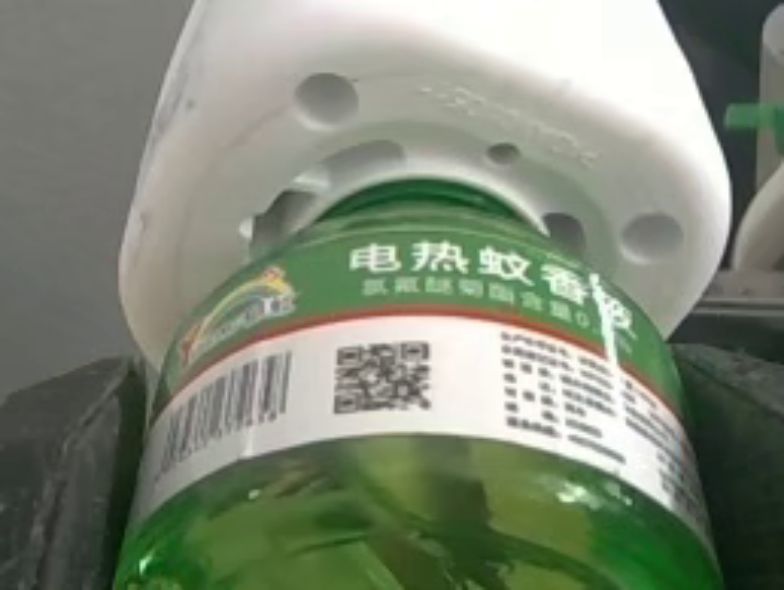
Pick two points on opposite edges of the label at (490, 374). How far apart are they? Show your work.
True size ≈ 3.6 cm
Endpoints: (169, 366), (676, 380)
Apparent size = sqrt((676 - 169)^2 + (380 - 366)^2) = 507 px
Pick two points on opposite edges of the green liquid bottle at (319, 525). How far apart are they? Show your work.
True size ≈ 3.8 cm
Endpoints: (121, 565), (687, 451)
Apparent size = sqrt((687 - 121)^2 + (565 - 451)^2) = 577 px
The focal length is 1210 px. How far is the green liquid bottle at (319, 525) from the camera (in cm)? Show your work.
Distance = focal length * true size / apparent size = 1210 * 3.8 / 577 = 8.0 cm
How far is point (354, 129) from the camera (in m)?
0.101
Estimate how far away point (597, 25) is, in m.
0.109
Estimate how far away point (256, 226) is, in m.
0.109
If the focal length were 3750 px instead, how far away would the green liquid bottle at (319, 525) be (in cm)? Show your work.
Distance = focal length * true size / apparent size = 3750 * 3.8 / 577 = 24.7 cm
